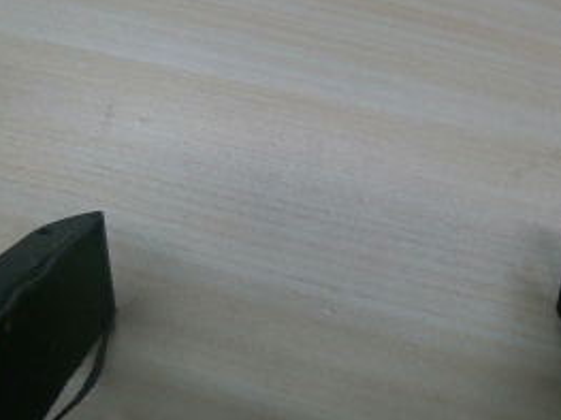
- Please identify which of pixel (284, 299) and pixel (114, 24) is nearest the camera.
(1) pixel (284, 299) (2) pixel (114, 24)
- (1) pixel (284, 299)
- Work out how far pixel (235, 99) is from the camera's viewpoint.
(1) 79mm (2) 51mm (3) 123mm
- (3) 123mm
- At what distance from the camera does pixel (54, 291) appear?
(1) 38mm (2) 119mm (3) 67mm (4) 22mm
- (3) 67mm
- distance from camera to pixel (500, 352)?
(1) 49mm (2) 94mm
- (2) 94mm
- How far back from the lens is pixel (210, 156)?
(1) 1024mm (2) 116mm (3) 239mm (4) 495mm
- (2) 116mm
